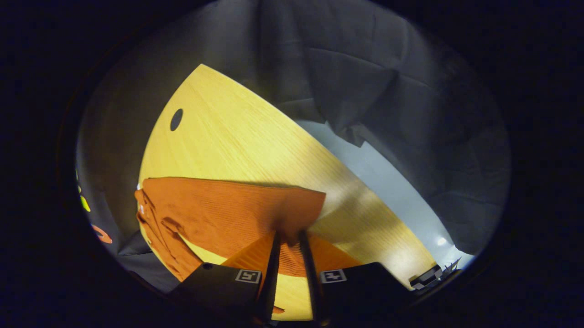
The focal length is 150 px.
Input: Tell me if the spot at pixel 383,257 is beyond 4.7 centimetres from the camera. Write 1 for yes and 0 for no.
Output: 1
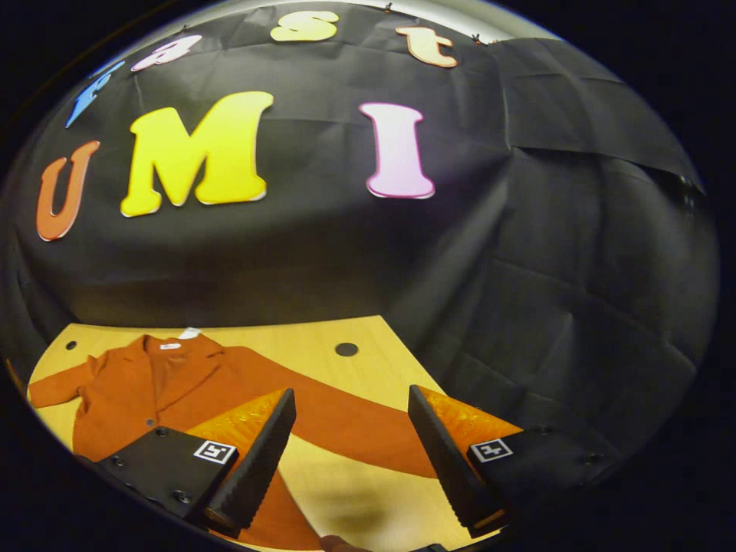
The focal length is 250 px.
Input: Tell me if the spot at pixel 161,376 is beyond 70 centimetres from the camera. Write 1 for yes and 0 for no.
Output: 0
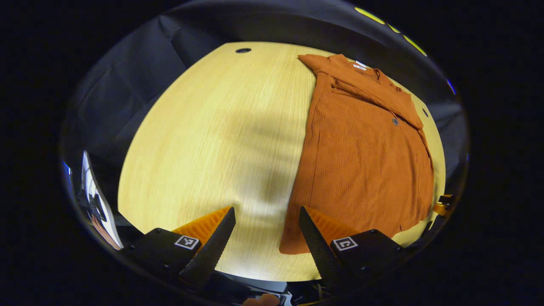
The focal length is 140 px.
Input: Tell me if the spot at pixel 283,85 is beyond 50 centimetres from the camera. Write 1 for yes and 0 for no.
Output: 0
